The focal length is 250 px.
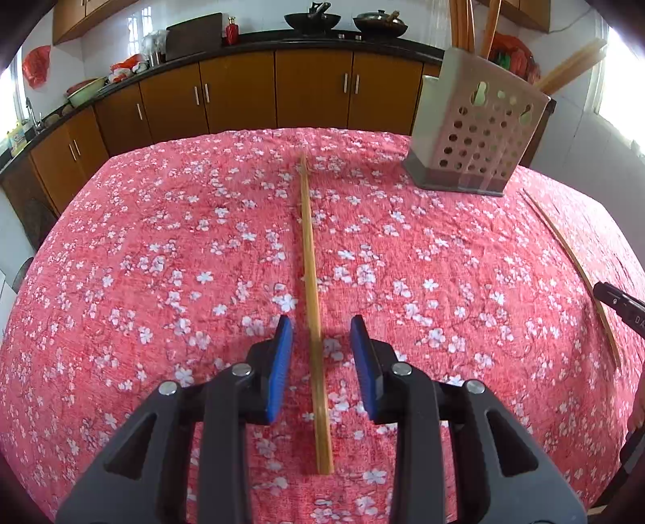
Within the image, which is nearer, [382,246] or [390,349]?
[390,349]

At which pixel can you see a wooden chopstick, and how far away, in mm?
(310, 250), 163 mm

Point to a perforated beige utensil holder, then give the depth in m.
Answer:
(476,133), 0.171 m

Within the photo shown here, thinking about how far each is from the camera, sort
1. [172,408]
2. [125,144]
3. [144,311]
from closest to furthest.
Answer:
[172,408], [144,311], [125,144]

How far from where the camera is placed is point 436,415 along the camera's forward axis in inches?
2.09

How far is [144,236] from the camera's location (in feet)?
0.55

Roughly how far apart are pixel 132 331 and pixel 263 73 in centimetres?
125.1

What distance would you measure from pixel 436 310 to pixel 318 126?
4.246 feet

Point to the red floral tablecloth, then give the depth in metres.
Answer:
(161, 250), 0.158 metres

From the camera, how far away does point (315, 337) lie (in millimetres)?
126

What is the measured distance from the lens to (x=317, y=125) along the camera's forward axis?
1.18 metres

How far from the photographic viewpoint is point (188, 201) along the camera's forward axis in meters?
0.20

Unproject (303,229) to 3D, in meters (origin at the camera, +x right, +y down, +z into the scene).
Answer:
(-0.013, -0.024, 0.175)

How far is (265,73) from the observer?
91.3 cm

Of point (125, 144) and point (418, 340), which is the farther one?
point (125, 144)

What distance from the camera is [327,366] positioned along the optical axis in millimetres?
117

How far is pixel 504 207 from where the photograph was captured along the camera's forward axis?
220mm

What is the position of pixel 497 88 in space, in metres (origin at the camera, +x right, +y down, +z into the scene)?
(0.148, -0.147, 0.129)

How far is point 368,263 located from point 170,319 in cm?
13.0

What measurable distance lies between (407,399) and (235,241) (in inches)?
5.75
